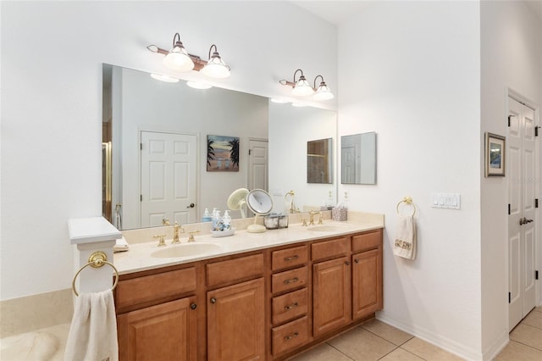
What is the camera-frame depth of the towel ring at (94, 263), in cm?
119.0
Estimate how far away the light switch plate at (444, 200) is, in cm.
223.6
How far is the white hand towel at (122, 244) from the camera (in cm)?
170.7
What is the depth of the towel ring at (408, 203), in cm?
248.0
